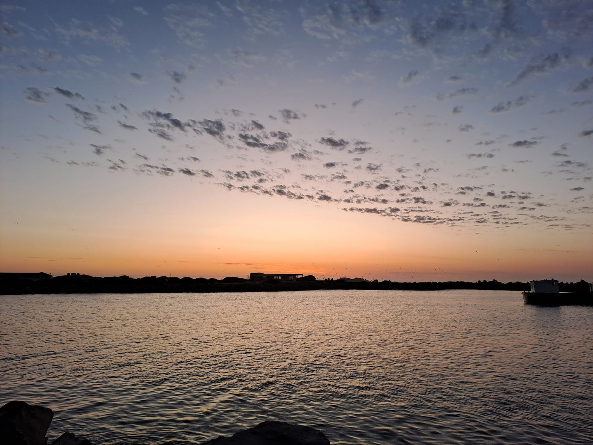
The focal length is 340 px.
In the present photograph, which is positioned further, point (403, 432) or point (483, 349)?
point (483, 349)

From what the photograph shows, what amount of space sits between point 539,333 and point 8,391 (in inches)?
2425

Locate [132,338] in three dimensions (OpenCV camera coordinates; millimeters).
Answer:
(-19742, 14027, 41188)

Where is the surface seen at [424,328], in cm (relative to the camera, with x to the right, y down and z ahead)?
(1993, 1657, 5334)

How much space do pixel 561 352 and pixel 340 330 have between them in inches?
1034

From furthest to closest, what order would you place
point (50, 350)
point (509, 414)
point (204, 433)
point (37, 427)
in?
point (50, 350)
point (509, 414)
point (204, 433)
point (37, 427)

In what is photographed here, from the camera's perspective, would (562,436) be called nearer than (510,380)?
Yes

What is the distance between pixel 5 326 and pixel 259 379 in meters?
46.6

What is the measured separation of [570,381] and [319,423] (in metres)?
21.1

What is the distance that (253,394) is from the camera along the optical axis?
21438 millimetres

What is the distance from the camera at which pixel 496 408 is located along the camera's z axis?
63.7 feet

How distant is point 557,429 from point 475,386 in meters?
6.87

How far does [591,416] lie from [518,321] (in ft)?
181

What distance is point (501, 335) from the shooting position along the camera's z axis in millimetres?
47625

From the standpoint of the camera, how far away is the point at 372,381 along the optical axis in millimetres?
24656

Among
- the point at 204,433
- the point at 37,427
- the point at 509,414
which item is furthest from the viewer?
the point at 509,414

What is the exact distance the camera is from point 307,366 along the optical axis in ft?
95.4

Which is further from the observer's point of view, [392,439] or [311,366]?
[311,366]

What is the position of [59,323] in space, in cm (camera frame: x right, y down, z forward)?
(-3691, 1570, 5325)

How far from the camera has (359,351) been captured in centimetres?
3566

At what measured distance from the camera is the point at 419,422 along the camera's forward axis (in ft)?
56.6

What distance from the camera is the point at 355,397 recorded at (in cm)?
2097

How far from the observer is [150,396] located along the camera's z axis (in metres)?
20.8
